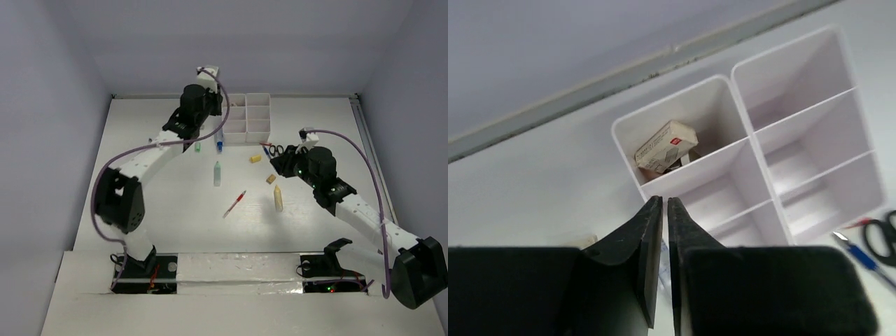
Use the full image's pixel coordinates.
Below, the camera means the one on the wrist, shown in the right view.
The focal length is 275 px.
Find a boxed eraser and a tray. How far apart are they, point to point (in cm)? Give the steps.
Boxed eraser: at (666, 148), depth ≈ 23.9 cm
Tray: at (680, 94), depth ≈ 20.1 cm
Difference across the image ≈ 3.9 cm
Depth difference = 23.9 - 20.1 = 3.8 cm
Distance = √(difference across the image² + depth difference²) = √(3.9² + 3.8²) = 5.4 cm
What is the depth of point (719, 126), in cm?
26.9
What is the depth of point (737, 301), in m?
0.031
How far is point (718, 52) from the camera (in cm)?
36.1
